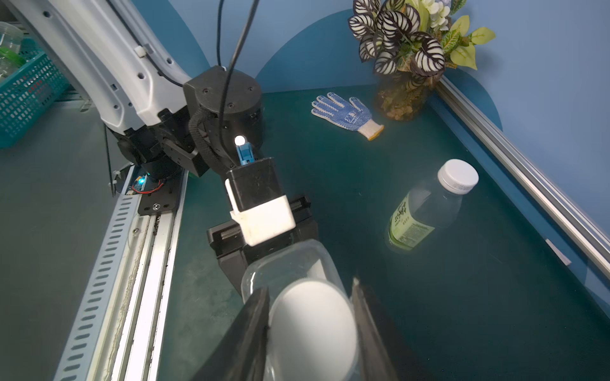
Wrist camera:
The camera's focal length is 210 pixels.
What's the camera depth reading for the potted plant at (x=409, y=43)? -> ~18.0 in.
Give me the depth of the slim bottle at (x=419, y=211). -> ~12.4 in.
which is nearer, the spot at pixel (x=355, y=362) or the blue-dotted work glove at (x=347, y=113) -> The spot at pixel (x=355, y=362).
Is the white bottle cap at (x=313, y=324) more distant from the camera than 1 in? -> Yes.
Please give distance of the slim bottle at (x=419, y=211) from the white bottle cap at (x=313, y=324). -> ~11.2 in.
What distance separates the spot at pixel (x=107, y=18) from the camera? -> ~8.7 in.
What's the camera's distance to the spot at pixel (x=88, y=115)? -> ~23.5 in.
